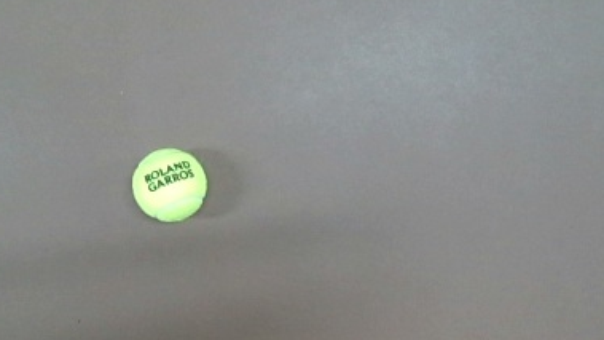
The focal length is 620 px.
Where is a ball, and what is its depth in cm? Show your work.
Position in the image: (171, 181)
Opposite edges: (133, 185), (206, 185)
Size in pixels = 206 − 133 = 73 px
Actual size ≈ 6.5 cm
Depth = focal length × actual size / size in pixels = 620 × 6.5 / 73 = 55.2 cm
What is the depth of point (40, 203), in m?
0.61
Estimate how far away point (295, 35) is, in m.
0.59
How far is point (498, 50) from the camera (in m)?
0.59
